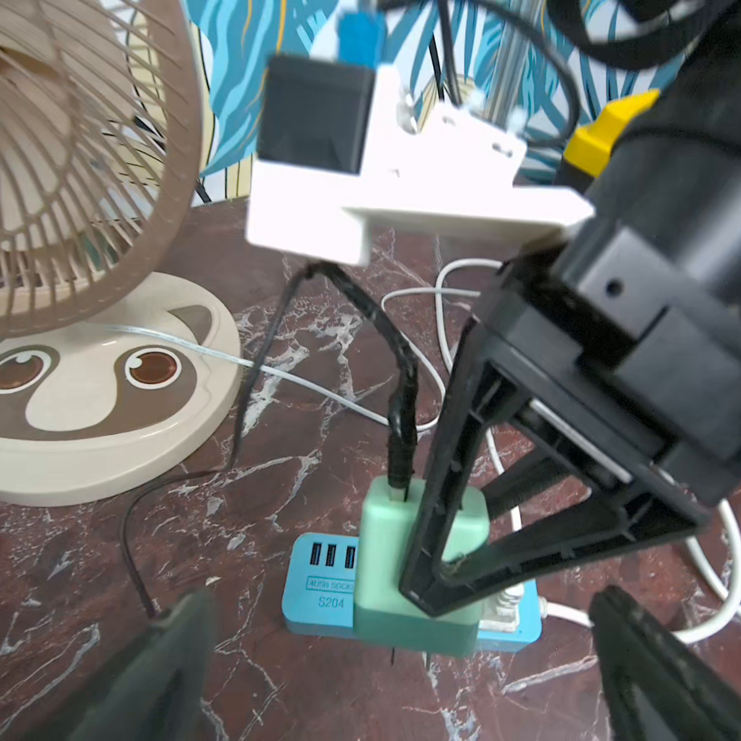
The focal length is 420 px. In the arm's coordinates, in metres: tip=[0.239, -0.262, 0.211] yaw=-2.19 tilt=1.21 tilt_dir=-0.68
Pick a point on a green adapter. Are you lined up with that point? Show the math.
Green adapter: pixel (387, 621)
Going straight down, the gripper lands at: (372, 651)
Gap right in the picture ≈ 0.003 m
Gap up in the picture ≈ 0.006 m
Picture right, in the arm's axes = (cos(yaw), sin(yaw)) = (cos(-2.19), sin(-2.19)) = (-0.580, -0.814)
Picture up, in the arm's axes = (-sin(yaw), cos(yaw)) = (0.814, -0.580)
Move = gap right * picture right + gap up * picture up = 0.003 * (-0.580, -0.814) + 0.006 * (0.814, -0.580) = (0.003, -0.006) m
New position = tip + move = (0.239, -0.262) + (0.003, -0.006) = (0.242, -0.268) m
Length of the move = sqrt(0.003^2 + (-0.006)^2) = 0.007 m
Lined up (within 0.02 m)? 0.007 < 0.02, so yes
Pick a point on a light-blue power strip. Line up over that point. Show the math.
Light-blue power strip: pixel (322, 572)
Going straight down, the gripper lands at: (372, 651)
Gap right in the picture ≈ -0.020 m
Gap up in the picture ≈ 0.058 m
Picture right, in the arm's axes = (cos(yaw), sin(yaw)) = (cos(-2.19), sin(-2.19)) = (-0.580, -0.814)
Picture up, in the arm's axes = (-sin(yaw), cos(yaw)) = (0.814, -0.580)
Move = gap right * picture right + gap up * picture up = -0.020 * (-0.580, -0.814) + 0.058 * (0.814, -0.580) = (0.059, -0.017) m
New position = tip + move = (0.239, -0.262) + (0.059, -0.017) = (0.298, -0.279) m
Length of the move = sqrt(0.059^2 + (-0.017)^2) = 0.061 m
Lined up before moving (within 0.02 m)? 0.061 >= 0.02, so no
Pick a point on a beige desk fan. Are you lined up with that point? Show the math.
Beige desk fan: pixel (4, 125)
Going straight down, the gripper lands at: (372, 651)
Gap right in the picture ≈ -0.172 m
Gap up in the picture ≈ 0.161 m
Picture right, in the arm's axes = (cos(yaw), sin(yaw)) = (cos(-2.19), sin(-2.19)) = (-0.580, -0.814)
Picture up, in the arm's axes = (-sin(yaw), cos(yaw)) = (0.814, -0.580)
Move = gap right * picture right + gap up * picture up = -0.172 * (-0.580, -0.814) + 0.161 * (0.814, -0.580) = (0.231, 0.047) m
New position = tip + move = (0.239, -0.262) + (0.231, 0.047) = (0.470, -0.215) m
Length of the move = sqrt(0.231^2 + 0.047^2) = 0.236 m
Lined up (within 0.02 m)? 0.236 >= 0.02, so no
